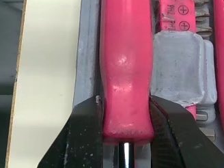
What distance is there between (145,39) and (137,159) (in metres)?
0.046

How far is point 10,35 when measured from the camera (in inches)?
9.80

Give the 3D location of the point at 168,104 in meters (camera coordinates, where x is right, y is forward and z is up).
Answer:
(0.019, 0.091, -0.007)

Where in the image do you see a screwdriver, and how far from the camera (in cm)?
[125,74], 9.4 cm

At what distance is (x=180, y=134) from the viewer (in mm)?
71

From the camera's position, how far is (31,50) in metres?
0.136

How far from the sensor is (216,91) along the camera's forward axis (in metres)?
0.112

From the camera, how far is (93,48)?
0.111 m

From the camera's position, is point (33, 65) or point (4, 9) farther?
point (4, 9)

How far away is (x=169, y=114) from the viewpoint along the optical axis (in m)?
0.082

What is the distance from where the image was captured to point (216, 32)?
12.0 centimetres

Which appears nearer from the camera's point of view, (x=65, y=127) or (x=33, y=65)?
(x=65, y=127)

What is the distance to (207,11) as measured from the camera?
0.408 ft

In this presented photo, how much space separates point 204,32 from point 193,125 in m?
0.059

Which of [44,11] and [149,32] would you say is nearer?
[149,32]

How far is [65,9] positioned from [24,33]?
0.025m

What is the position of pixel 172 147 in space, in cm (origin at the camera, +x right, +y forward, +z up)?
(1.5, 6.8, -1.6)
